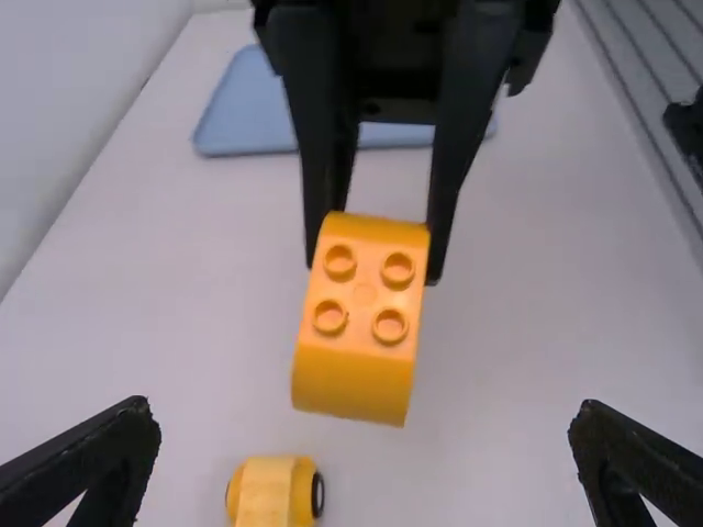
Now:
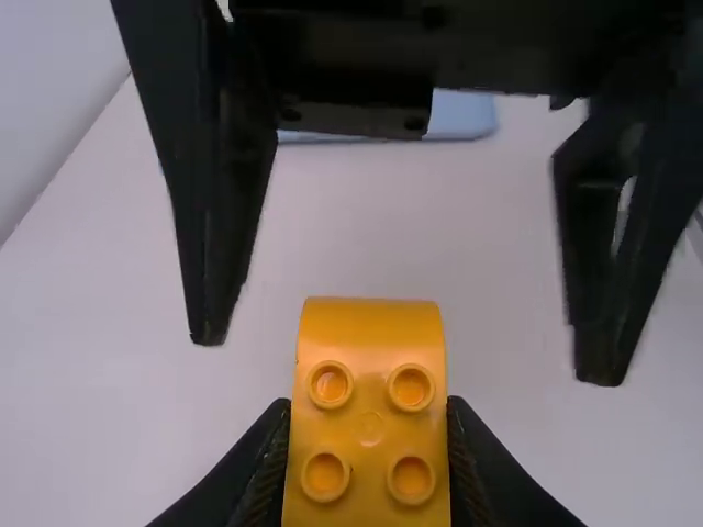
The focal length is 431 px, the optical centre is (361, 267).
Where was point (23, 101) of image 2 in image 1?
[51, 113]
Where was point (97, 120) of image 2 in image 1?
[118, 128]
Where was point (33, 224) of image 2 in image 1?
[63, 229]
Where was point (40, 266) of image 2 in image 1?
[71, 269]
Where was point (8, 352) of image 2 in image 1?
[46, 350]
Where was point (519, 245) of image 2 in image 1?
[522, 242]
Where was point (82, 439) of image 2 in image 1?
hidden
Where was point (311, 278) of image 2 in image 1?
hidden
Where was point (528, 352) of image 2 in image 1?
[531, 345]
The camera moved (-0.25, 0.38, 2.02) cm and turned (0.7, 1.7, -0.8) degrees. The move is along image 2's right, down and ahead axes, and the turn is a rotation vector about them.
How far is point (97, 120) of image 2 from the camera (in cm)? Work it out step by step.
In image 1: (118, 128)
Lens distortion: small
Without the rotation = (118, 128) rotated by (-0.7, -1.7, 0.8) degrees = (104, 128)
Shift in y = 128 - 120 = 8 px, too small to triangulate
Depth by eye ≈ 57.7 cm
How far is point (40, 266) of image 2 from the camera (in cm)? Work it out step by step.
In image 1: (71, 269)
Lens distortion: small
Without the rotation = (71, 269) rotated by (-0.7, -1.7, 0.8) degrees = (52, 270)
Shift in x = 52 - 40 = 12 px
Pixels from centre = 52 - 361 = -309 px
Depth = (focal length * move right - pixels from centre * move ahead) / shift = (431 * (-0.25) - (-309) * 2.02) / 12 = (-107.75 - (-624.18)) / 12 = 516.43 / 12 = 43.0 cm
